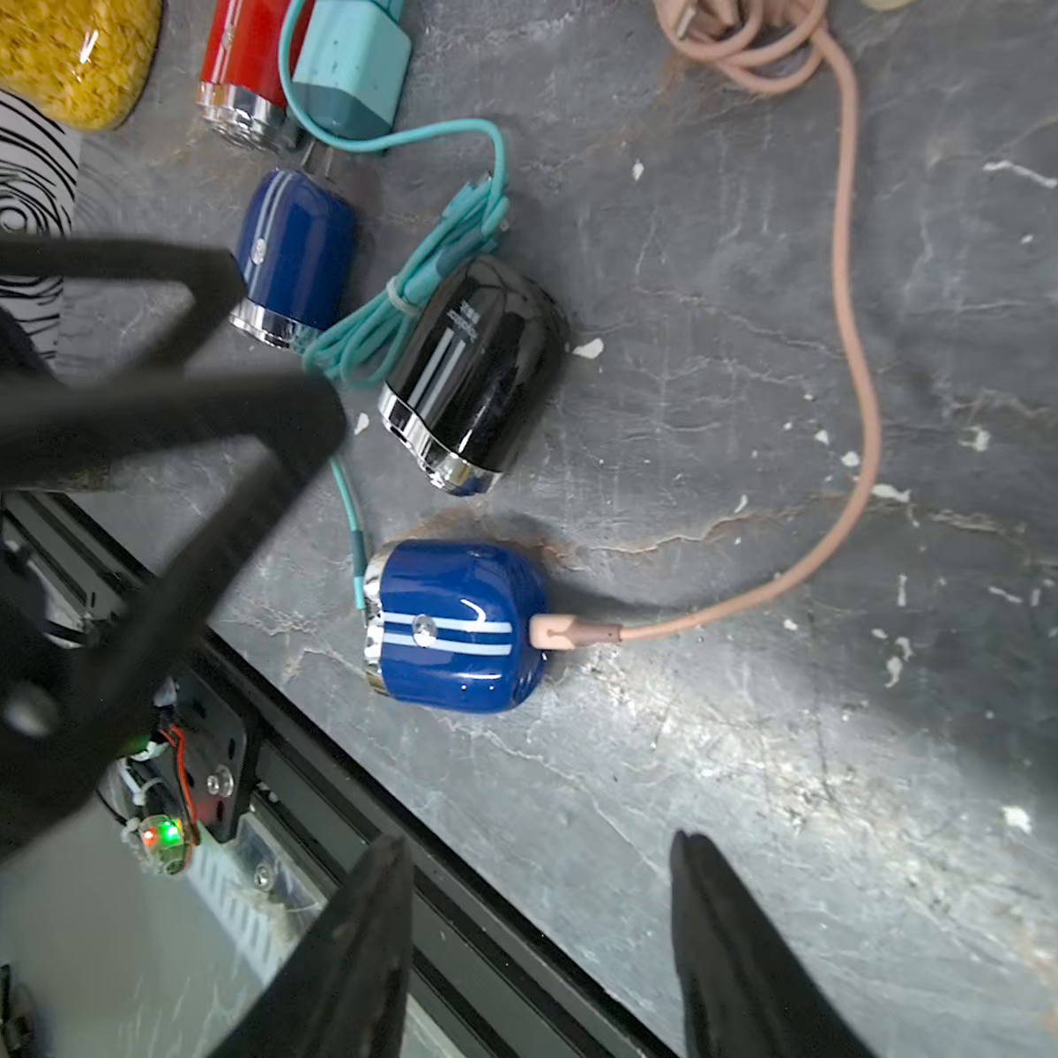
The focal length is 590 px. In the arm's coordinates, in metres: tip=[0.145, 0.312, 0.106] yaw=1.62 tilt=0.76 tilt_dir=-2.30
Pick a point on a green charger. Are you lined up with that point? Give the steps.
Green charger: pixel (355, 56)
Where the gripper would land if lowered vertically: (728, 721)
Gap right in the image ~ -0.133 m
Gap up in the image ~ 0.228 m
Image right, in the arm's axes = (cos(yaw), sin(yaw)) = (cos(1.62), sin(1.62)) = (-0.049, 0.999)
Image up, in the arm's axes = (-sin(yaw), cos(yaw)) = (-0.999, -0.049)
Move = gap right * image right + gap up * image up = -0.133 * (-0.049, 0.999) + 0.228 * (-0.999, -0.049) = (-0.221, -0.144) m
Target = tip + move = (0.145, 0.312) + (-0.221, -0.144) = (-0.076, 0.168) m
Distance to move = sqrt((-0.221)**2 + (-0.144)**2) = 0.264 m
Lined up (within 0.02 m)? 0.264 >= 0.02, so no
